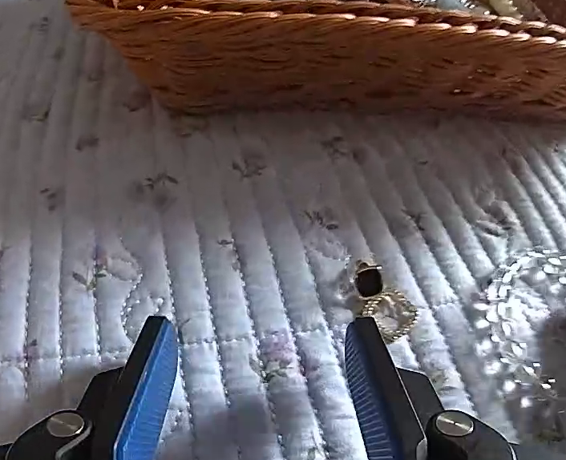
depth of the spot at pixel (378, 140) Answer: 7.7 in.
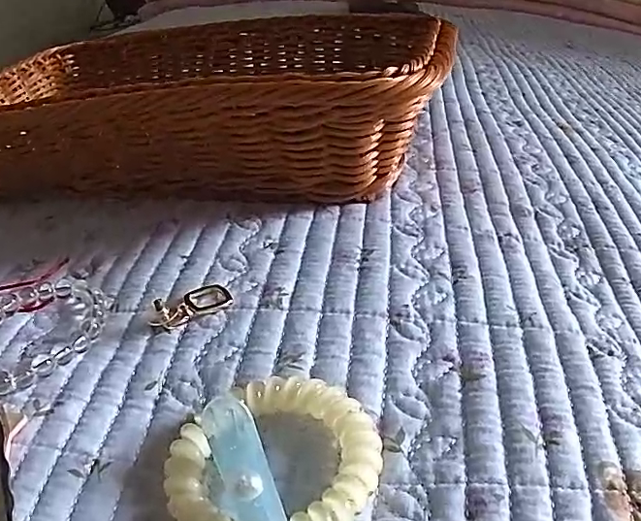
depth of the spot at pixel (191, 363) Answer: 7.0 in.
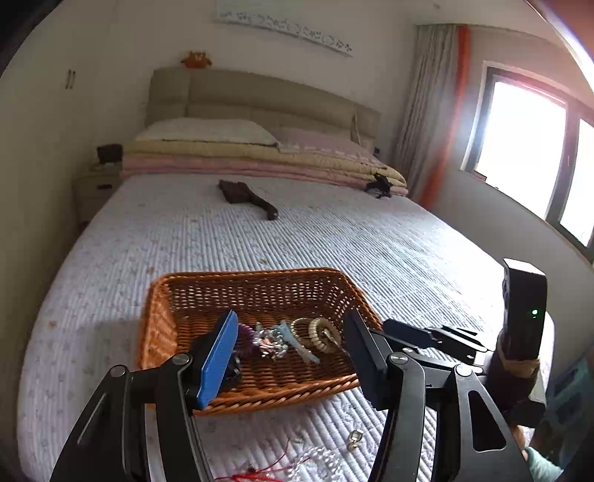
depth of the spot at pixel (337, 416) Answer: 8.5 in.
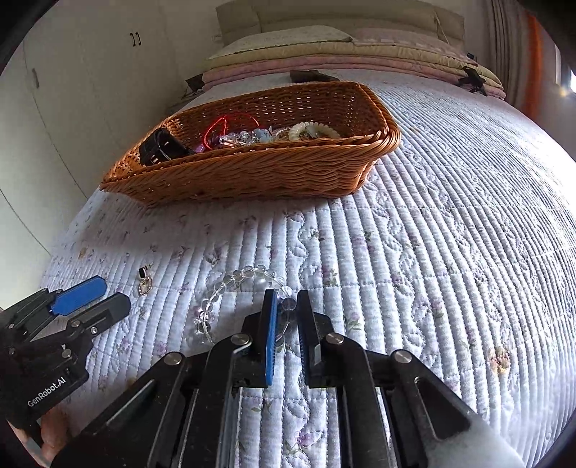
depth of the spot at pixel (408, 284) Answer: 4.7 in.
